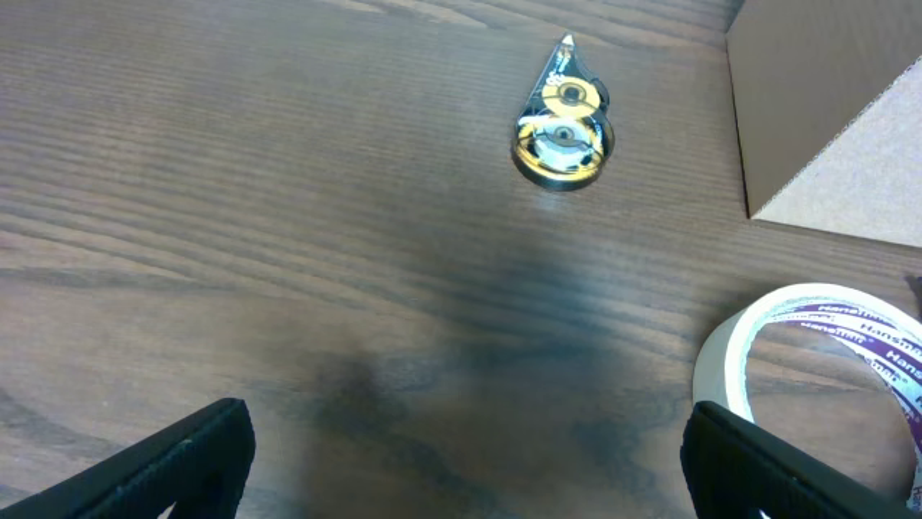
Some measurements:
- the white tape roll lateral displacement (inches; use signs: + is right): +5
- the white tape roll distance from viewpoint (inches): 7
